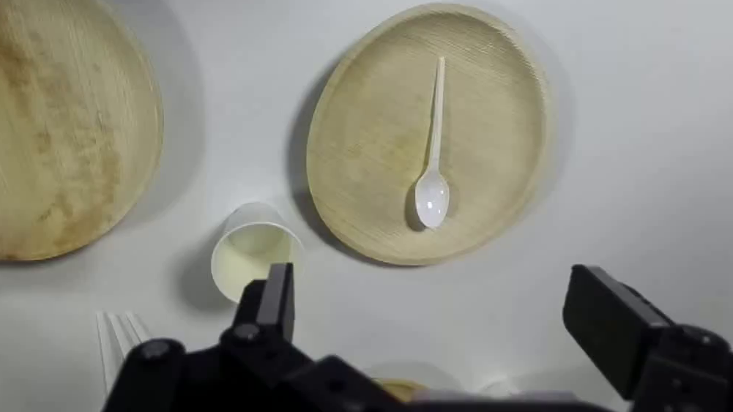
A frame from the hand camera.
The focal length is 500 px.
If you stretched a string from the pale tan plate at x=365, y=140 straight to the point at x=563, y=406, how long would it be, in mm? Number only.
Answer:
408
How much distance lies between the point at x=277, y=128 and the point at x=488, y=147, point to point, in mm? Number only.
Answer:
213
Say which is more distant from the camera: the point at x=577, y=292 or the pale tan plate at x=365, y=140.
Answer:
pale tan plate at x=365, y=140
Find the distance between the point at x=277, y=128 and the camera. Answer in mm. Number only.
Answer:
464
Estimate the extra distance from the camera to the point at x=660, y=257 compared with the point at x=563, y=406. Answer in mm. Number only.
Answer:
540
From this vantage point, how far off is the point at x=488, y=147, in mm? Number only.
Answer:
518
